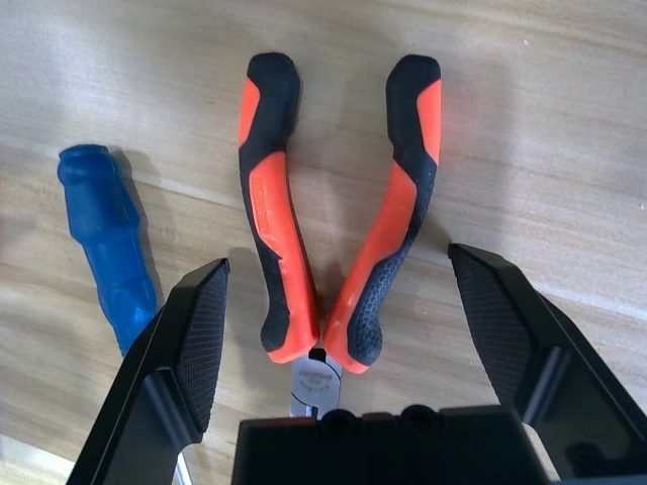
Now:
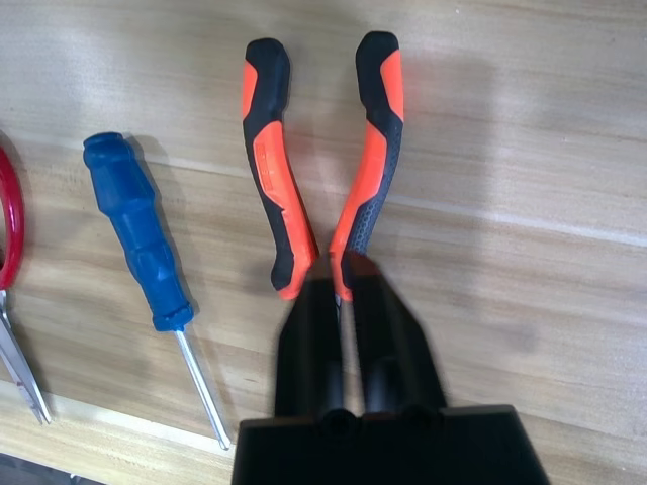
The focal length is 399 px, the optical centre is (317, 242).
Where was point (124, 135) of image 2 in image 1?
[110, 149]
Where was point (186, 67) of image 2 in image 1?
[191, 76]
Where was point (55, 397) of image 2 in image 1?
[4, 438]
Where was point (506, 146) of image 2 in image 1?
[568, 206]
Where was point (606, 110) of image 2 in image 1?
out of view
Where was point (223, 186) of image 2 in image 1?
[222, 219]
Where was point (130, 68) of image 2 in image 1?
[125, 71]
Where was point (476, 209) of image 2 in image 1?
hidden
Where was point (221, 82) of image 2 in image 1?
[231, 97]
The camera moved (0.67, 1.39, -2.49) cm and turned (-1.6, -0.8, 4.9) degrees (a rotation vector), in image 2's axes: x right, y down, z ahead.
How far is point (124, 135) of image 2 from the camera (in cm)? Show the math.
In image 1: (110, 149)
Lens distortion: small
Without the rotation = (110, 149) rotated by (1.6, 0.8, -4.9) degrees = (108, 156)
Disparity in y = 156 - 135 = 21 px
Pixels from centre = 156 - 242 = -86 px
Depth = (focal length · move down - pixels from centre · move ahead) / disparity = (399 · 1.39 - (-86) · (-2.49)) / 21 = (554.61 - 214.14) / 21 = 340.47 / 21 = 16.2 cm
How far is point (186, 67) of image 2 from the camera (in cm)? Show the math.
In image 1: (191, 76)
Lens distortion: small
Without the rotation = (191, 76) rotated by (1.6, 0.8, -4.9) degrees = (181, 75)
Disparity in y = 75 - 67 = 8 px, too small to triangulate
Estimated depth ≈ 15.5 cm
